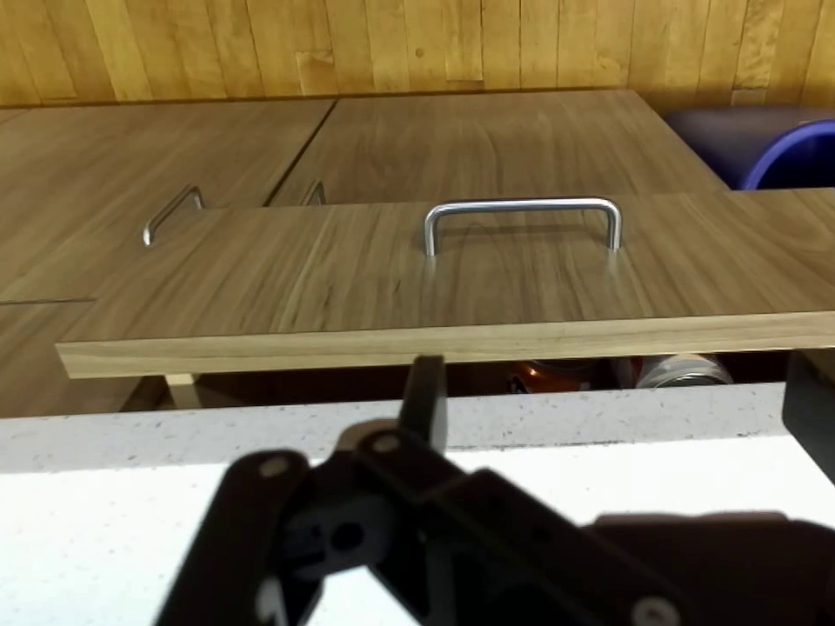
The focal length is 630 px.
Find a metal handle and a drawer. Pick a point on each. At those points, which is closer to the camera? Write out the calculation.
Metal handle: at (551, 203), depth ≈ 33.8 cm
Drawer: at (408, 149), depth ≈ 71.9 cm
Comparison: 33.8 < 71.9
Closer to the camera: metal handle
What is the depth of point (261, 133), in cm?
78.2
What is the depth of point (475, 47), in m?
0.981
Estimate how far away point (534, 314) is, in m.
0.296
